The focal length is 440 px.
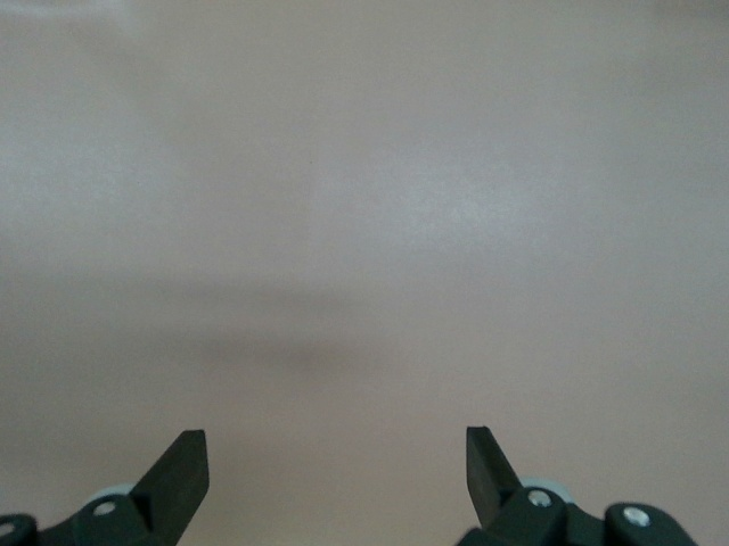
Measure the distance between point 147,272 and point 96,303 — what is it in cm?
8.9

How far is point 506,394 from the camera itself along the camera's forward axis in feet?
2.038

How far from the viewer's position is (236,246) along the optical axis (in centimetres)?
61.9

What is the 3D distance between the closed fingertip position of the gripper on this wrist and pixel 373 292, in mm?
456

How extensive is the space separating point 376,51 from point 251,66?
0.568ft

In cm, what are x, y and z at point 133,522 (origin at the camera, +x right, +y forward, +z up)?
(-5.4, 10.0, -5.7)

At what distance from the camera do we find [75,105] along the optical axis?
612mm

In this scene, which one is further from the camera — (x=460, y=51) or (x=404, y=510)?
(x=404, y=510)

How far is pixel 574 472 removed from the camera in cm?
62.6

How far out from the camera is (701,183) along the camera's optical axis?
594mm

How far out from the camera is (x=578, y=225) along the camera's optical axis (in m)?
0.604

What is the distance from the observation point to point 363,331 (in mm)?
622

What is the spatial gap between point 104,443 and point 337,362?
36.6 centimetres

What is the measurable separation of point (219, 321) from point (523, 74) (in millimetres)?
542

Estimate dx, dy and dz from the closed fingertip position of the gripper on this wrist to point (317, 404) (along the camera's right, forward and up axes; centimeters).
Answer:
(-6.1, 46.6, -12.6)

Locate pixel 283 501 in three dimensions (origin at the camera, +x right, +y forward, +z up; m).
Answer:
(-0.123, 0.640, -0.331)

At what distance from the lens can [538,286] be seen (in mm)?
611

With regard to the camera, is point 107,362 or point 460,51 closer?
point 460,51

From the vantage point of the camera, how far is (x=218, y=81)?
0.605 m

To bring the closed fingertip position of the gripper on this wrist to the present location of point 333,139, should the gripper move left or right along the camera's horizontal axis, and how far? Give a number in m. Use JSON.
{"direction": "left", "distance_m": 0.036}

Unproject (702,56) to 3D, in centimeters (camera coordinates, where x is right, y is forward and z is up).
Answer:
(44.7, 58.4, 29.2)

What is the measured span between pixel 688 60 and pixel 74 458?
1.029 metres

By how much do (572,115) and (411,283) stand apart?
316 mm

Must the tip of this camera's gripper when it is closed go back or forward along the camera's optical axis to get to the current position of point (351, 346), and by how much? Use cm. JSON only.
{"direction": "forward", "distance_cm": 46.0}
